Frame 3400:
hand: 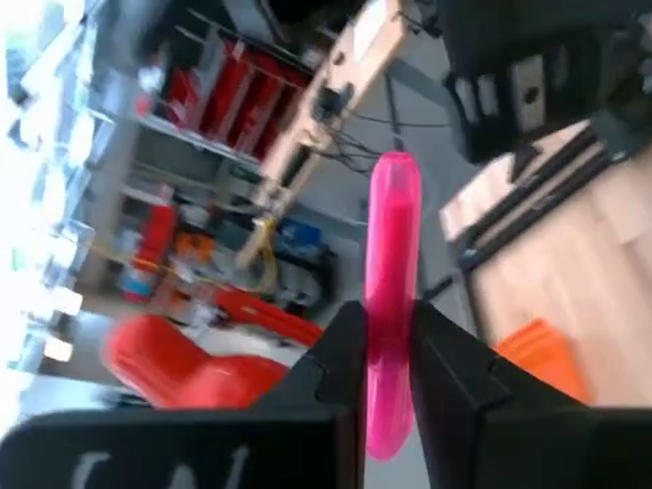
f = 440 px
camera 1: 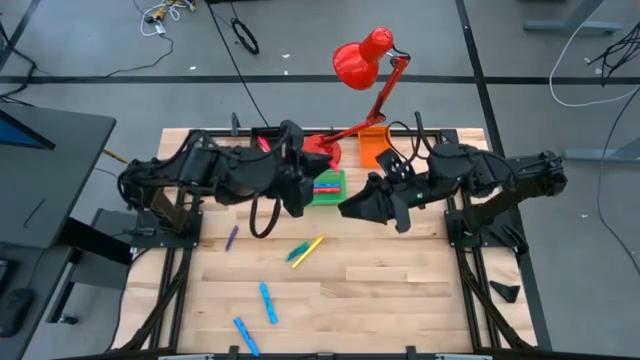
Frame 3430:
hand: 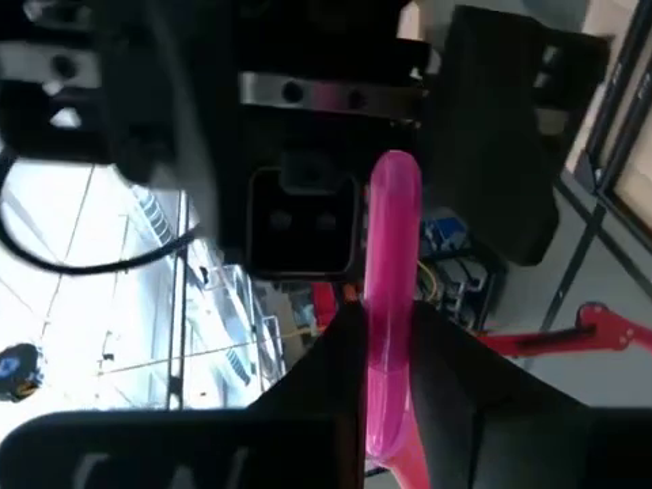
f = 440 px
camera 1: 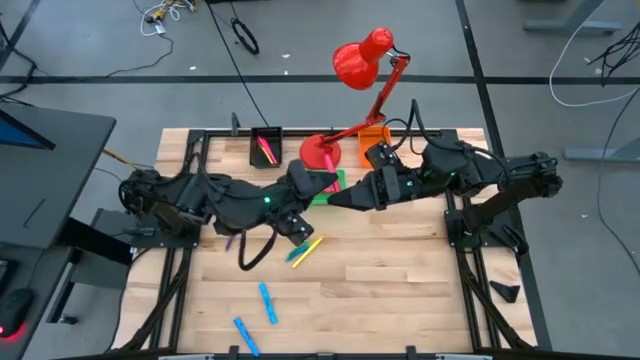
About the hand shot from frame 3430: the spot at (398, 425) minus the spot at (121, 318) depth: -3.54 meters
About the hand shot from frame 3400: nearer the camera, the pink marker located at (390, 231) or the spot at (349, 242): the pink marker located at (390, 231)
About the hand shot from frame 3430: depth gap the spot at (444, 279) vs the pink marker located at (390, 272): 3.10 meters
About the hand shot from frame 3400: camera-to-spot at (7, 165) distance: 3.88 meters
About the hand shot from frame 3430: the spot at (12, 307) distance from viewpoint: 2.79 meters
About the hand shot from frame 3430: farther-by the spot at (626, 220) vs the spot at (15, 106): 0.54 meters
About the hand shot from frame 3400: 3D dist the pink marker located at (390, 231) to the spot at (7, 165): 4.72 meters
